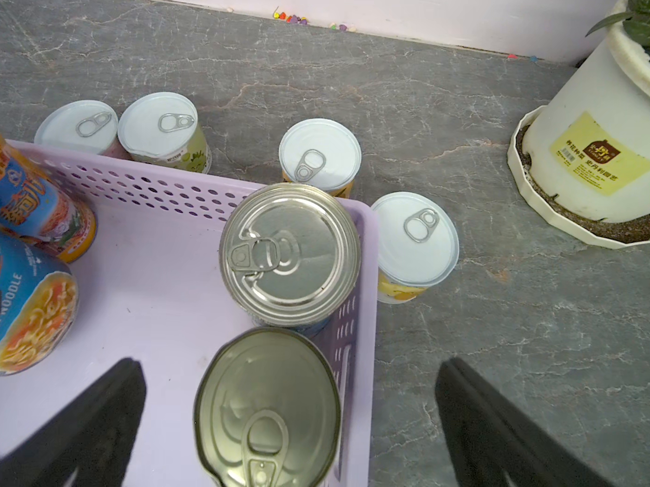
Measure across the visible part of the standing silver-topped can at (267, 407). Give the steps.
Real size: about 7.2 cm
Edges: (194, 407), (340, 407)
Apparent size = 340 - 194 = 146 px
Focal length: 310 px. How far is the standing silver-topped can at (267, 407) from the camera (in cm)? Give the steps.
Distance from the camera = focal length * real size / apparent size = 310 * 7.2 / 146 = 15.3 cm
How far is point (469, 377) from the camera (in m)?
0.08
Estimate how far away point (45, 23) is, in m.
0.46
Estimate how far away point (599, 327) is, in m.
0.28
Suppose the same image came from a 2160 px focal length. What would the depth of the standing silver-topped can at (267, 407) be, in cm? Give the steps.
Distance from the camera = focal length * real size / apparent size = 2160 * 7.2 / 146 = 106.5 cm
